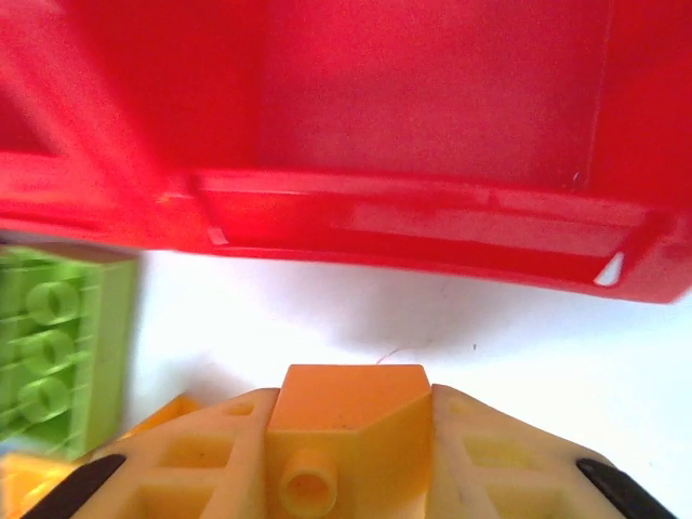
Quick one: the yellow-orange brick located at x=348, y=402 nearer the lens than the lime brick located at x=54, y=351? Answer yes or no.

yes

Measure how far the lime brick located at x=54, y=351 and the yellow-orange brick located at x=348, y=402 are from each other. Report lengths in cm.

10.6 cm

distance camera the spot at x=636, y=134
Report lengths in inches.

3.8 in

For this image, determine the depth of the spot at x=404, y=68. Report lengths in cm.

12.5 cm

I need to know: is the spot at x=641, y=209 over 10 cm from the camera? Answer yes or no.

no

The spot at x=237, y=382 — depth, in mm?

146 mm

